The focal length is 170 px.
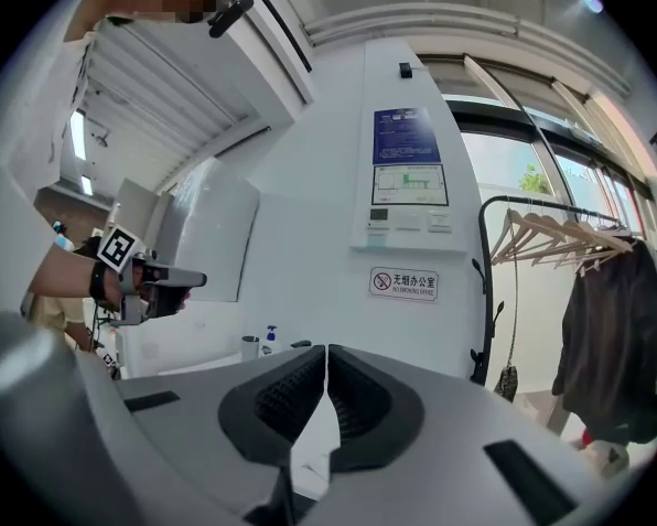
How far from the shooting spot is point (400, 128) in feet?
2.207

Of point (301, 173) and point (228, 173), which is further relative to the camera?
point (301, 173)

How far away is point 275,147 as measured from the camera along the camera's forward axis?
3.469 ft

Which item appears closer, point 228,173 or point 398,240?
point 398,240

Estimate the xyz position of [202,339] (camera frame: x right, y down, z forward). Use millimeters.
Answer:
(-527, 319, 563)

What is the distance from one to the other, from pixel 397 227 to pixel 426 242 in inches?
4.56

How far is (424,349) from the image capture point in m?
0.490

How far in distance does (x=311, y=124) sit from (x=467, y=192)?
1086mm

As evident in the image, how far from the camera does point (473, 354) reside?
0.373 m

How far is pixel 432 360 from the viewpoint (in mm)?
468

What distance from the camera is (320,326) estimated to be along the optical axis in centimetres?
65.2

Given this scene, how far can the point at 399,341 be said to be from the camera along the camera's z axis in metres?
0.531

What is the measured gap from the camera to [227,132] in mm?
1328

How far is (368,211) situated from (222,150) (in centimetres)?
180.3

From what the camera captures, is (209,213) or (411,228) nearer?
(411,228)

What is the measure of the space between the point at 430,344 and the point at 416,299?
0.167 metres

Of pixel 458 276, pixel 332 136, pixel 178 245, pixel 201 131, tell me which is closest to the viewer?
pixel 458 276

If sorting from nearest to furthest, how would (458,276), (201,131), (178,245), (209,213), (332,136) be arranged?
(458,276), (178,245), (209,213), (332,136), (201,131)

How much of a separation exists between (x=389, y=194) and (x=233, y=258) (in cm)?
81.7

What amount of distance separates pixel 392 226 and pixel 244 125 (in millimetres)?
1685

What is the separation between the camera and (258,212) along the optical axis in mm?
930

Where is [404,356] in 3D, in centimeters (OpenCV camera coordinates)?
(26.3, 32.9, 51.0)

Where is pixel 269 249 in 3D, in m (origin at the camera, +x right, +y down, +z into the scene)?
(-0.305, -0.068, 0.832)
